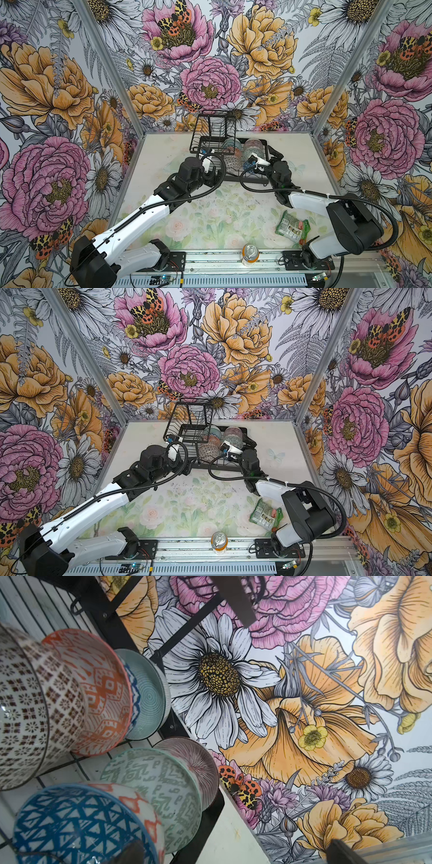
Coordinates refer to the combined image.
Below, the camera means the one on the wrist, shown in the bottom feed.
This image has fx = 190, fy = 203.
Tool tip moves 10 cm along its heading. Still short of the blue-triangle bowl at (75, 835) afterwards? True or false?

False

How much left-right adjustment before the fingers are lined up with the blue-triangle bowl at (75, 835)?

Left: 15.2 cm

